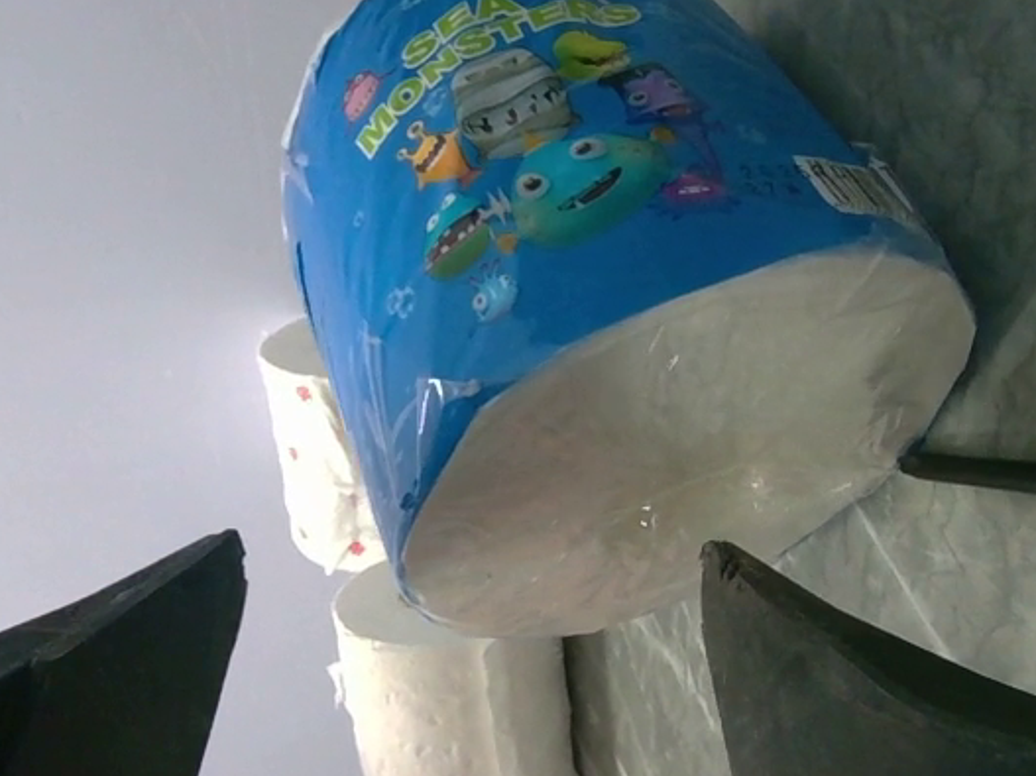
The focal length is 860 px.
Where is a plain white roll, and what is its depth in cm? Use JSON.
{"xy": [459, 714], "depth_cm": 35.1}
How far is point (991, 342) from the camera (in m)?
0.148
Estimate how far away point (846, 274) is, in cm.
11.6
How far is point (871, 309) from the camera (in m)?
0.124
